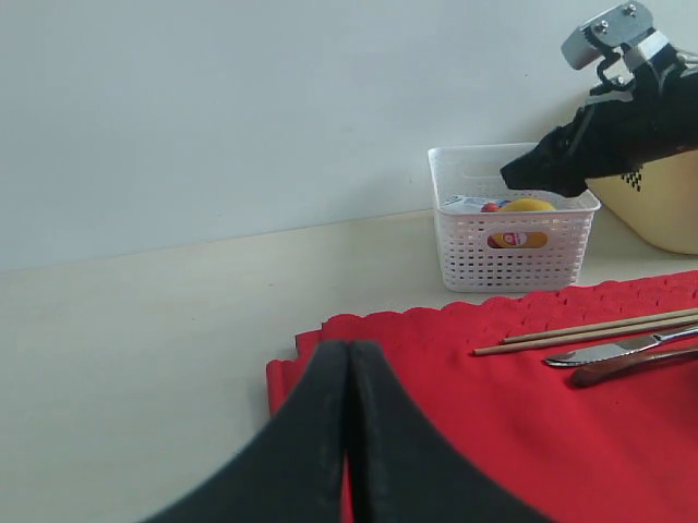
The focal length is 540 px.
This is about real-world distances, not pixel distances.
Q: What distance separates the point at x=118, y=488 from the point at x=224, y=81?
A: 442 mm
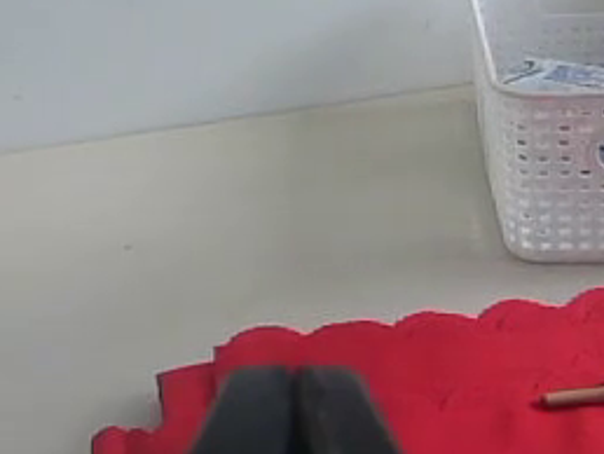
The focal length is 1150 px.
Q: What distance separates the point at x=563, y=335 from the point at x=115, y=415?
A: 188 mm
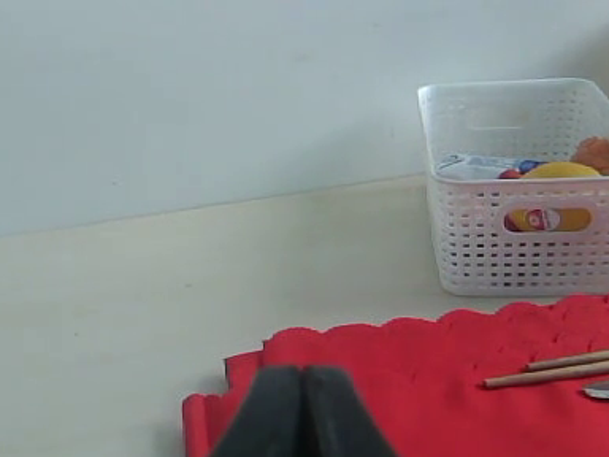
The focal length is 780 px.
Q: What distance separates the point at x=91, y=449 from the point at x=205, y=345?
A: 107 mm
